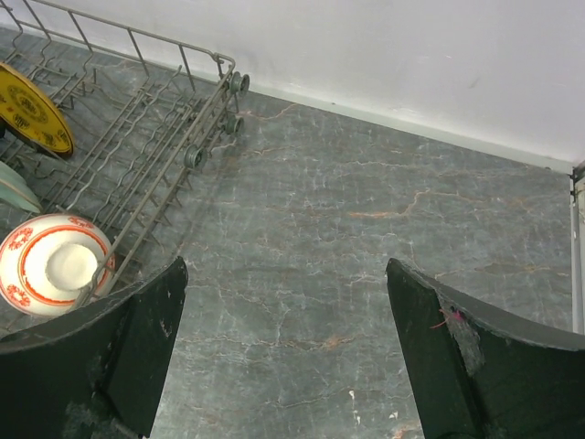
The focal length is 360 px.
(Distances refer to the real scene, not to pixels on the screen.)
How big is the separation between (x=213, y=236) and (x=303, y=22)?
31.2 centimetres

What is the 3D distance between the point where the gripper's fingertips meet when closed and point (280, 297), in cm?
29.1

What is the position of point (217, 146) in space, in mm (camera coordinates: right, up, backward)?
(-109, 109, -528)

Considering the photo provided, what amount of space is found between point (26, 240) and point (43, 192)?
0.173m

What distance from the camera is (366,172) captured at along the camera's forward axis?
0.511m

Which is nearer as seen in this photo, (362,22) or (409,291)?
(409,291)

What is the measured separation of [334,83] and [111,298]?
0.519m

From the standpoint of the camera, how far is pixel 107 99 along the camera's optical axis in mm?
565

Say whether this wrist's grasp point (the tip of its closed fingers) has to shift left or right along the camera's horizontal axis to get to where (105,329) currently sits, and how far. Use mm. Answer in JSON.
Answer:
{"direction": "left", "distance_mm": 42}

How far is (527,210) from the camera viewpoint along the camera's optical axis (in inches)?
19.21

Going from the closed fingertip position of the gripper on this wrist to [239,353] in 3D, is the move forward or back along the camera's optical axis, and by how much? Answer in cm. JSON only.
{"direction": "forward", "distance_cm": 25.3}

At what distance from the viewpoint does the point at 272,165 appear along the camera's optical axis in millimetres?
514

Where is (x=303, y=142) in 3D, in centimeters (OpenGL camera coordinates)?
(2.0, 11.6, -53.3)

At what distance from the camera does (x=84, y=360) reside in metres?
0.075

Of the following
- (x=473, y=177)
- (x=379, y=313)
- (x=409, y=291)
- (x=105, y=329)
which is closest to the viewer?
(x=105, y=329)

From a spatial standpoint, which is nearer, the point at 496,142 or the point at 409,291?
the point at 409,291

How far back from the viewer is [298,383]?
38.9 cm

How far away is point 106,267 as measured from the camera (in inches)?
14.93

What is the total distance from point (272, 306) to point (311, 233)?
10.7 centimetres

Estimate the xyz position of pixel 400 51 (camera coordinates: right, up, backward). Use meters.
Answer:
(0.147, 0.225, -0.473)

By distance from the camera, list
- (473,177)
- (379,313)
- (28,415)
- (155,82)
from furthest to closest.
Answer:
(155,82) → (473,177) → (379,313) → (28,415)

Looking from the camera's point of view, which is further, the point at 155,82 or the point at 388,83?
the point at 155,82

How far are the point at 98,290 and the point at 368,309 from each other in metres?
0.304

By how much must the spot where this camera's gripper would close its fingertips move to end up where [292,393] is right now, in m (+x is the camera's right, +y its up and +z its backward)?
(0.004, -0.167, -0.236)

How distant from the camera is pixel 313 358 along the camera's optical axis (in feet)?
1.315

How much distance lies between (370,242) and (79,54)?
0.582 m

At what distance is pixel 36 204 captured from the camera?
41.0cm
